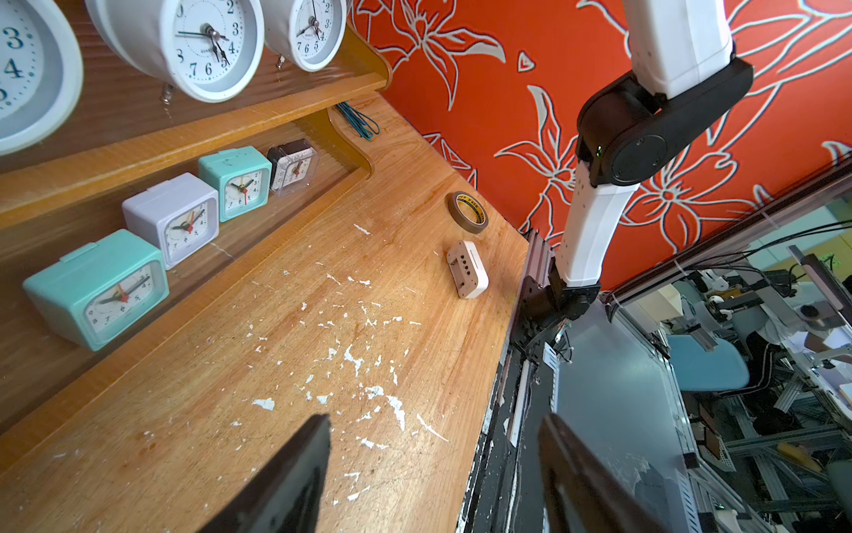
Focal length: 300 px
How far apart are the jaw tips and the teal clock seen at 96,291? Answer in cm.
23.9

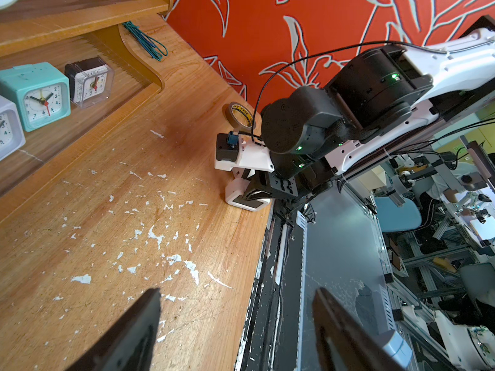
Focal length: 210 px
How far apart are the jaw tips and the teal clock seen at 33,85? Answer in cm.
30.1

